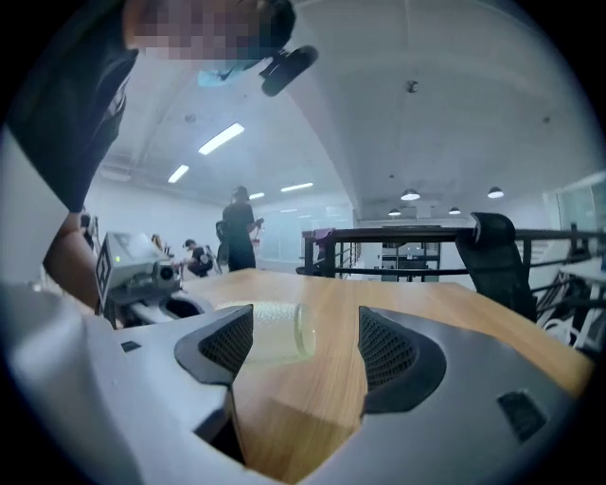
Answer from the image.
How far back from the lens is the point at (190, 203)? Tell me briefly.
Roughly 4.72 meters from the viewpoint.
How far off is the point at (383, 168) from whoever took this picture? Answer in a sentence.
I'd say 3.66 meters.
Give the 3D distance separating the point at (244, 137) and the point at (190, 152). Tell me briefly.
Just about 1.78 meters.
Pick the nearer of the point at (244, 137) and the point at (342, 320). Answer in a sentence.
That would be the point at (342, 320).
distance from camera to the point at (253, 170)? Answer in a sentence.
It's 4.41 meters away.
